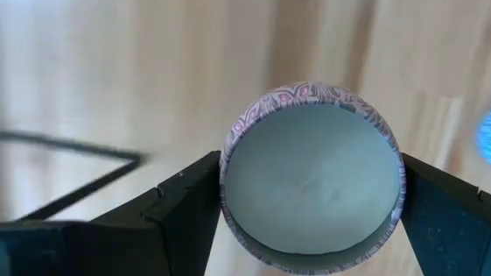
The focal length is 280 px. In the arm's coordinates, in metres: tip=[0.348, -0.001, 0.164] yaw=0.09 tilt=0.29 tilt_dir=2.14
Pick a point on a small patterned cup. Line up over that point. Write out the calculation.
Small patterned cup: pixel (312, 176)
Where the gripper would land: (308, 171)
Error right in the image ≈ 0.002 m
Error up in the image ≈ 0.003 m
Image right, in the arm's axes = (cos(yaw), sin(yaw)) = (cos(0.09), sin(0.09)) = (0.996, 0.090)
Image up, in the arm's axes = (-sin(yaw), cos(yaw)) = (-0.090, 0.996)
Move = error right × image right + error up × image up = 0.002 × (0.996, 0.090) + 0.003 × (-0.090, 0.996) = (0.002, 0.003) m
New position = tip + move = (0.348, -0.001) + (0.002, 0.003) = (0.350, 0.002) m
Distance to move = √(0.002² + 0.003²) = 0.004 m
Already lined up (within 0.02 m)? 0.004 < 0.02, so yes
